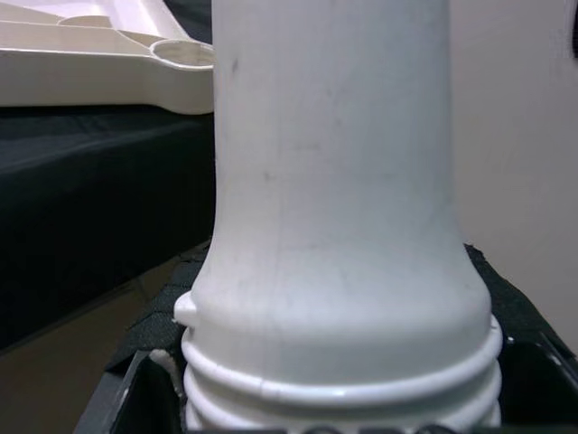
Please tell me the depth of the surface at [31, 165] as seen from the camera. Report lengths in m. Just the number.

0.189

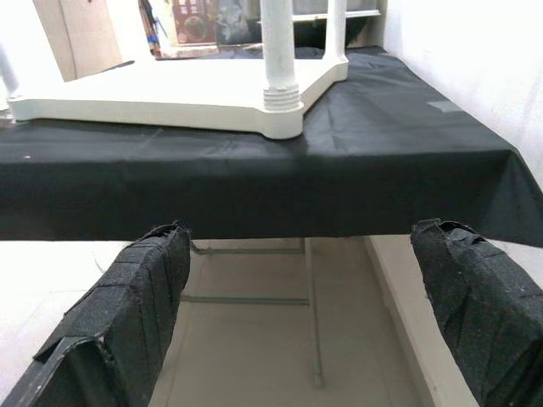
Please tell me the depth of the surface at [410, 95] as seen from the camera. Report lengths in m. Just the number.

0.555

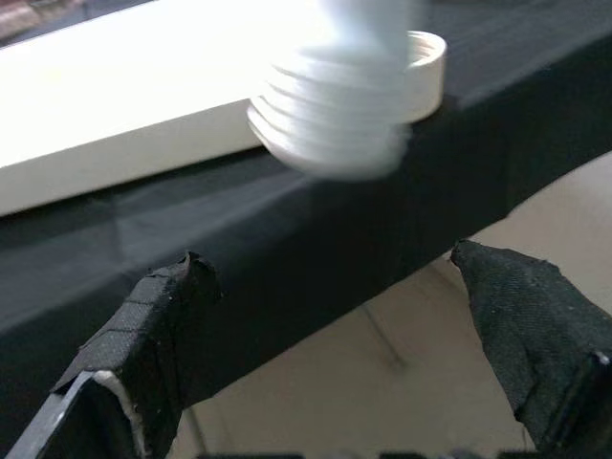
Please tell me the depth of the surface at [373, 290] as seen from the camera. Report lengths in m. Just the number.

0.236

